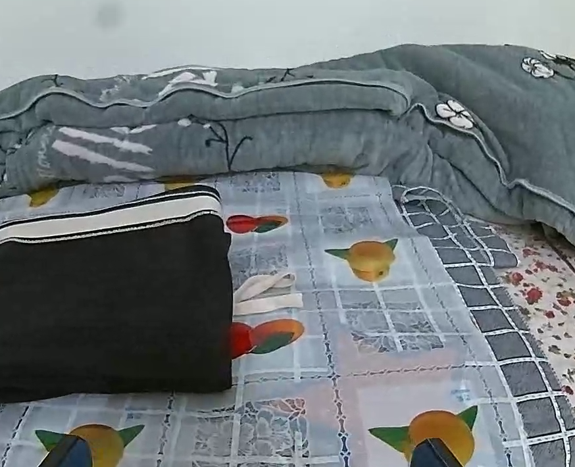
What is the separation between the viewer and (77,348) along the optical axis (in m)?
0.283

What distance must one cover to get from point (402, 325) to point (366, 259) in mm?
115

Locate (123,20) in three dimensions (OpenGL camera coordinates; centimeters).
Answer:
(-35.0, 51.1, -78.7)

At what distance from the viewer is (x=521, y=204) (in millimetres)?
559

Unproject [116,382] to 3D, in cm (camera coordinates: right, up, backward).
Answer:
(-13.0, -11.0, -27.3)

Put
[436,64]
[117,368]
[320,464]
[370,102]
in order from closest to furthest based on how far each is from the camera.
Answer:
1. [320,464]
2. [117,368]
3. [370,102]
4. [436,64]

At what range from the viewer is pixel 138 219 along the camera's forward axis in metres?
0.433

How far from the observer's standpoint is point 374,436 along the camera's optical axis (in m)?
0.250

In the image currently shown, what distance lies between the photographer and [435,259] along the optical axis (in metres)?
0.458

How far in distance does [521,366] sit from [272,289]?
25.6 centimetres

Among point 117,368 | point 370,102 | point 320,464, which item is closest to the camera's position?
point 320,464

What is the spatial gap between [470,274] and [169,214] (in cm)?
34.7

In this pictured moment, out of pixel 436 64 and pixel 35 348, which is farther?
pixel 436 64

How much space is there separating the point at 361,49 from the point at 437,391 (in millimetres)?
793

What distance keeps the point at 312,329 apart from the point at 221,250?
0.113 m

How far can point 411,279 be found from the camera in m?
0.425

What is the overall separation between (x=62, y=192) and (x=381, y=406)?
0.622m

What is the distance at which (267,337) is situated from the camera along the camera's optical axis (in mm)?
342

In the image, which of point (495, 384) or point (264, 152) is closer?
point (495, 384)

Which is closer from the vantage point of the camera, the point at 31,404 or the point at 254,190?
the point at 31,404

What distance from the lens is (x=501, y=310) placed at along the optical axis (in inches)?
14.87

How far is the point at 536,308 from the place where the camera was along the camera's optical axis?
0.391 meters

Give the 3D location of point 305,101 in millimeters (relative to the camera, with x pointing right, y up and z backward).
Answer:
(30, 205, -604)
